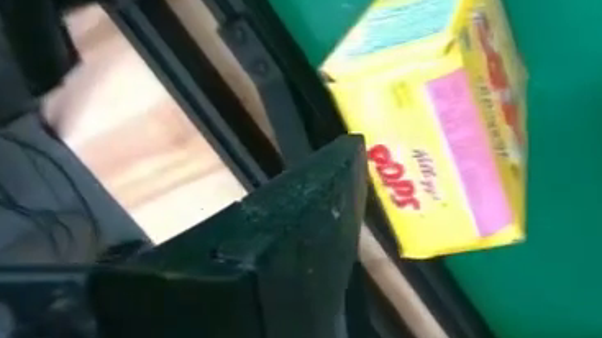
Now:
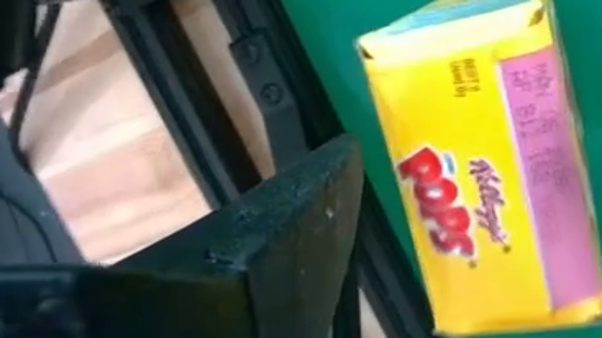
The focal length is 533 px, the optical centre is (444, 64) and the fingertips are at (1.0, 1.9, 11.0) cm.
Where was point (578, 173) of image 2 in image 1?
[493, 144]
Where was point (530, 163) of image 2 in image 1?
[454, 147]
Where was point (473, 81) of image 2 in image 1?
[407, 97]
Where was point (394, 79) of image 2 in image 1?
[353, 96]
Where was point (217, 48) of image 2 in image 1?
[206, 27]
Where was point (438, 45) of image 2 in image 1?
[381, 71]
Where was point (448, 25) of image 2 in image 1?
[387, 53]
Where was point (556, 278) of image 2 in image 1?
[482, 218]
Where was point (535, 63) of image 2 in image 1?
[450, 81]
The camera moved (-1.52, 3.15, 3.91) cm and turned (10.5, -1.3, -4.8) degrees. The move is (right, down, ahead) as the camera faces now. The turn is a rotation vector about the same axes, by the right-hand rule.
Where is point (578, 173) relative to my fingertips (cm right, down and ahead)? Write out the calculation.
Same point in image 1: (493, 144)
Lens distortion: small
Without the rotation = (493, 144) rotated by (-10.5, 1.3, 4.8) degrees = (496, 253)
Shift in x = 496 - 578 = -82 px
Pixels from centre = 496 - 444 = 52 px
Depth = (focal length × move right - pixels from centre × move ahead) / shift = (533 × (-1.52) - 52 × 3.91) / (-82) = (-810.16 - 203.32) / (-82) = -1013.48 / (-82) = 12.4 cm
Right of the camera = (x - centre x) × depth / focal length = (578 - 444) × 12.4 / 533 = 3.1 cm
Down from the camera = (y - centre y) × depth / focal length = (173 - 64) × 12.4 / 533 = 2.5 cm
From the fingertips = (right, down, depth) - fingertips = (3.1, 2.5, 12.4) - (1.0, 1.9, 11.0) = (2.1, 0.6, 1.4) cm
Between the fingers? maybe
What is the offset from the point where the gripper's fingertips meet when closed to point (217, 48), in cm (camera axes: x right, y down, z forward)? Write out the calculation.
Same point in image 1: (206, 27)
Lens distortion: small
Without the rotation = (206, 27) rotated by (-10.5, 1.3, 4.8) degrees = (220, 106)
Shift in y = 106 - 48 = 58 px
Pixels from centre = 106 - 64 = 42 px
Depth = (focal length × move down - pixels from centre × move ahead) / shift = (533 × 3.15 - 42 × 3.91) / 58 = (1678.95 - 164.22) / 58 = 1514.73 / 58 = 26.1 cm
Right of the camera = (x - centre x) × depth / focal length = (217 - 444) × 26.1 / 533 = -11.1 cm
Down from the camera = (y - centre y) × depth / focal length = (48 - 64) × 26.1 / 533 = -0.8 cm
From the fingertips = (right, down, depth) - fingertips = (-11.1, -0.8, 26.1) - (1.0, 1.9, 11.0) = (-12.1, -2.7, 15.1) cm
Between the fingers? no
